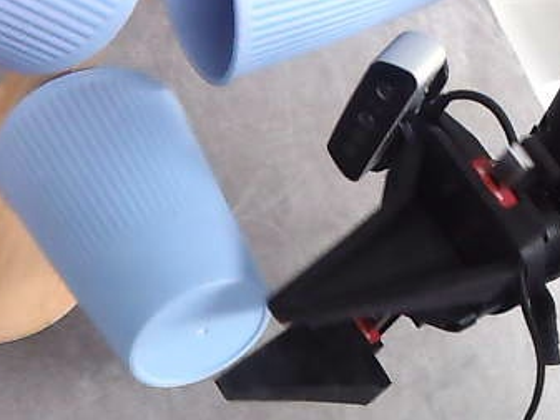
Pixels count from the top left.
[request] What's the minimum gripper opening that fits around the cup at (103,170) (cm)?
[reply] 6.7 cm, roughly.
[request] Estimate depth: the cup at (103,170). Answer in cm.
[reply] About 27.0 cm from the camera.
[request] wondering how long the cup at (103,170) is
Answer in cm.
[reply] Maybe 12.5 cm.
